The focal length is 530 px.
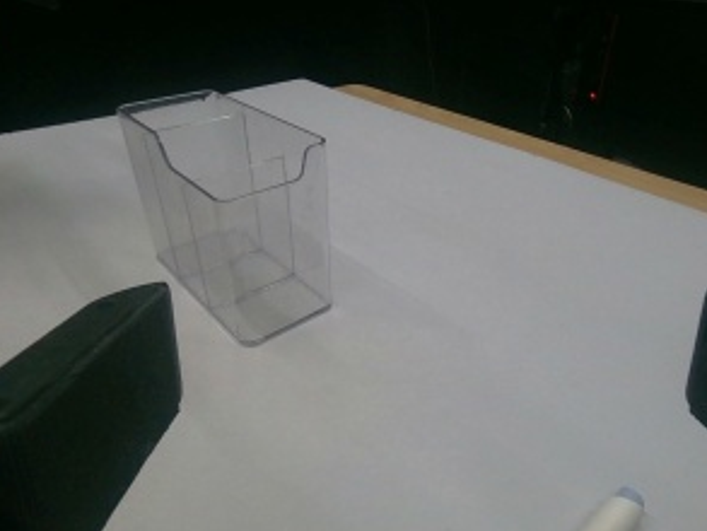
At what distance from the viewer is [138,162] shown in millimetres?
306

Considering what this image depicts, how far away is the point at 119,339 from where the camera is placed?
7.2 centimetres

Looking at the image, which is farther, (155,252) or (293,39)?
(293,39)

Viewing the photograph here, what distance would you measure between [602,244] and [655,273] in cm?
4.3

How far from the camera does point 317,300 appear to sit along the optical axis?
304 millimetres

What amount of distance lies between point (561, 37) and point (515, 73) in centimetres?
37.5

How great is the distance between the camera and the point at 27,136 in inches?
22.40

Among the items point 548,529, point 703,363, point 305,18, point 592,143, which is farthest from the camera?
point 592,143

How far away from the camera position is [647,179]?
51.2 centimetres

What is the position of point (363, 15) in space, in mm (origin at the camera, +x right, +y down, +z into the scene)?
(28, -690, 1443)

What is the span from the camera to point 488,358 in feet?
0.905

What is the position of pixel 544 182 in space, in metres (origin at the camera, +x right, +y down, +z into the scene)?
(0.172, -0.075, 0.465)

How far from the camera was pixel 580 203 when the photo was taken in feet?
1.403

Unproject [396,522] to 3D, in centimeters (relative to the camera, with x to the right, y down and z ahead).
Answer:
(1.7, 9.8, 19.9)

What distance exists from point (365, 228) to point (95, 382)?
337 millimetres

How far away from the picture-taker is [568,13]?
75.50 inches

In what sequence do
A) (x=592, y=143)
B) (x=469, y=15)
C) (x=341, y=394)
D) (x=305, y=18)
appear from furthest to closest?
(x=592, y=143) > (x=469, y=15) > (x=305, y=18) > (x=341, y=394)

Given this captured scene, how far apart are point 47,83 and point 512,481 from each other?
1.195 metres

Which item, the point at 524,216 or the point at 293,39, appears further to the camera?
the point at 293,39

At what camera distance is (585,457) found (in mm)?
222

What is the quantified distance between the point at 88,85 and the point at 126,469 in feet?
4.086

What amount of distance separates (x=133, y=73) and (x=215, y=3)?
0.248 meters

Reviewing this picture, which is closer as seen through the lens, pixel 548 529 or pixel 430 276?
pixel 548 529
